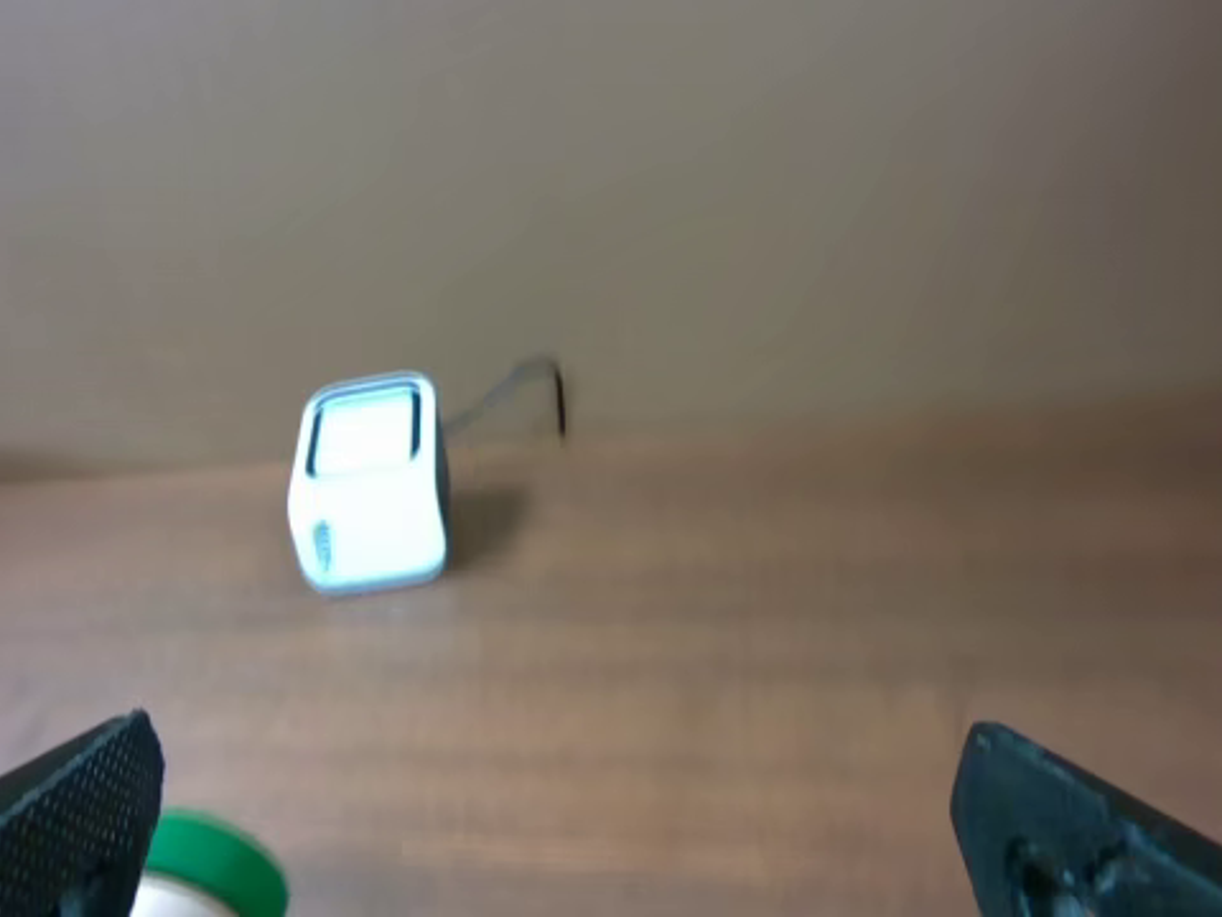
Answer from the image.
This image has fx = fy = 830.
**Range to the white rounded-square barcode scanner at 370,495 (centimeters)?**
48.2 centimeters

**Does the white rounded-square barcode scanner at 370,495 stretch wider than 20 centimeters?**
no

